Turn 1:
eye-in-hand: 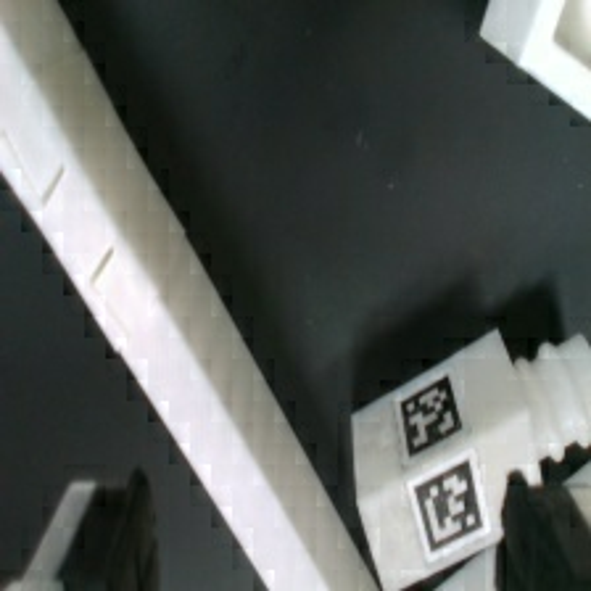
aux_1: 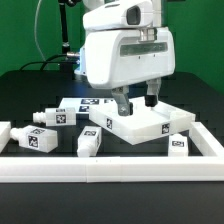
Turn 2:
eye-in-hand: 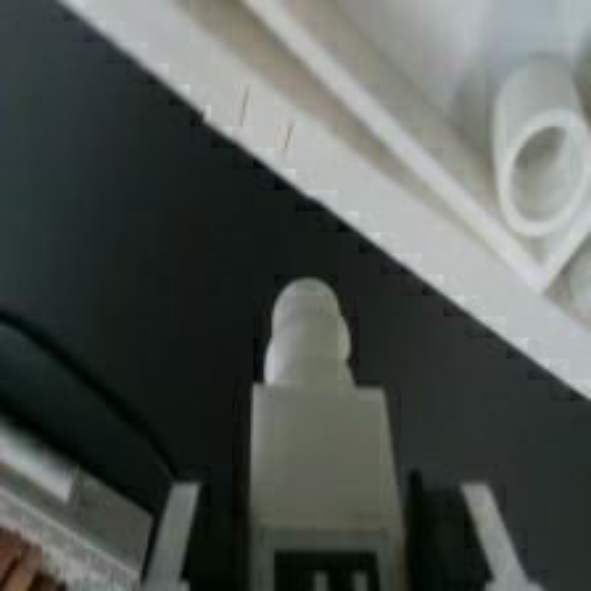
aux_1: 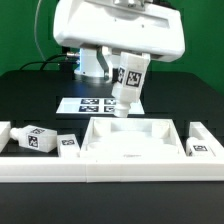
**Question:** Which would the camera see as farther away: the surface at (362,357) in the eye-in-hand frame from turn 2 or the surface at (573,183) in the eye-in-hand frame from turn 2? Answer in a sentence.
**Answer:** Comparing the surface at (362,357) in the eye-in-hand frame from turn 2 with the surface at (573,183) in the eye-in-hand frame from turn 2, the object at greater depth is the surface at (362,357) in the eye-in-hand frame from turn 2.

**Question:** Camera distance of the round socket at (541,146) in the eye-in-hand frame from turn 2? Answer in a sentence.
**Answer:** The round socket at (541,146) in the eye-in-hand frame from turn 2 sits 18.1cm from the camera.

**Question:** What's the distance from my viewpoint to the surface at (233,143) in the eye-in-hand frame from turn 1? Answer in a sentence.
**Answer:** The scene depth at the surface at (233,143) in the eye-in-hand frame from turn 1 is 15.3cm.

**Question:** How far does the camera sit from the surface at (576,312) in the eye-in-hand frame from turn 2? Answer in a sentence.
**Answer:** Measured from the camera, the surface at (576,312) in the eye-in-hand frame from turn 2 is 18.7cm away.

